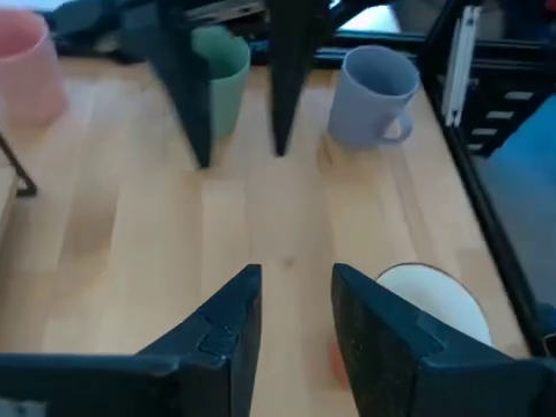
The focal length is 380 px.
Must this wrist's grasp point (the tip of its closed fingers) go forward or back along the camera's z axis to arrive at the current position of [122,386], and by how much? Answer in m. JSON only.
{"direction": "back", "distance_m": 0.075}

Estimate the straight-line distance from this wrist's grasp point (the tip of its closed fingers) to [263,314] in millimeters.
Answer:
267

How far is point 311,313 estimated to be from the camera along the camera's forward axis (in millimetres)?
370

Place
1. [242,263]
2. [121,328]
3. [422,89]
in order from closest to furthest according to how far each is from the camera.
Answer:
[121,328]
[242,263]
[422,89]

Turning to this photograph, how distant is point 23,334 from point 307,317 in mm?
259

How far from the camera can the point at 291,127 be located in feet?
0.65

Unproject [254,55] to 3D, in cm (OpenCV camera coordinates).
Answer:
(-3.5, -22.1, 53.9)

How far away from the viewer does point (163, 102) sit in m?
0.48

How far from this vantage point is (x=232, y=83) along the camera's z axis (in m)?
0.40

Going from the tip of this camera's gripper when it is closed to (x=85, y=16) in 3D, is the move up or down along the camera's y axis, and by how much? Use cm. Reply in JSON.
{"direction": "up", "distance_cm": 12.2}

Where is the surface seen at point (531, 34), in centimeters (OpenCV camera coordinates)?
(41.9, -28.9, 64.0)

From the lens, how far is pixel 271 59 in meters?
0.18

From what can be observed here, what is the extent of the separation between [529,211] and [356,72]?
1.18 meters

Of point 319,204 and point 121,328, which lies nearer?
point 121,328

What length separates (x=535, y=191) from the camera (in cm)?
138.2

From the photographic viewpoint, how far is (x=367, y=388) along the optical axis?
80mm

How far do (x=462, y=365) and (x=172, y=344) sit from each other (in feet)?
0.14

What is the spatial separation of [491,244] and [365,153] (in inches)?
7.20

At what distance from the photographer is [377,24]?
634 mm

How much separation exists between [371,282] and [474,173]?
18.35 inches

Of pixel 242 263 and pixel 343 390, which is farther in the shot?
pixel 242 263

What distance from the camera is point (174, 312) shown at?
1.146 ft

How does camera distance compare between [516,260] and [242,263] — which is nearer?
[242,263]

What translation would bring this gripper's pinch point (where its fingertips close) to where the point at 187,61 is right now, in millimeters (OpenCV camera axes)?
(-56, -101, 96)

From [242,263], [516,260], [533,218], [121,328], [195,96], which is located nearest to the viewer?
[195,96]

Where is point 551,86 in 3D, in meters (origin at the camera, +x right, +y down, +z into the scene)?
(0.442, -0.198, 0.625)

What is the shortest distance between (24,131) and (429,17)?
0.63 metres
